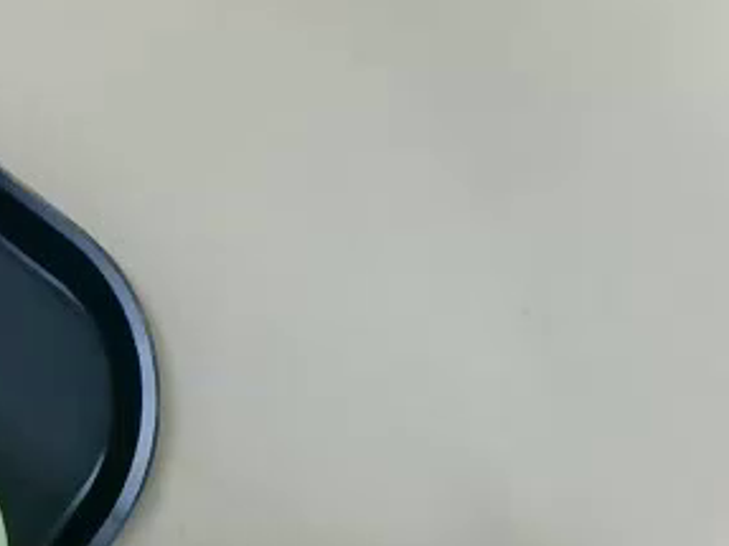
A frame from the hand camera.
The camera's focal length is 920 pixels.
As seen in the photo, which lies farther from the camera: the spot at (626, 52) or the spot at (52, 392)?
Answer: the spot at (626, 52)
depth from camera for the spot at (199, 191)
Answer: about 0.259 m
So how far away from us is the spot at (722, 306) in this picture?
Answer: about 0.267 m
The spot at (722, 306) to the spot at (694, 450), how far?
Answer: about 0.045 m
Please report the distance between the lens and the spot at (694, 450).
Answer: about 0.256 m
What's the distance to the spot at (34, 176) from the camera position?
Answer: about 0.255 m
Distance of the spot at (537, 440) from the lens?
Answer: about 0.252 m
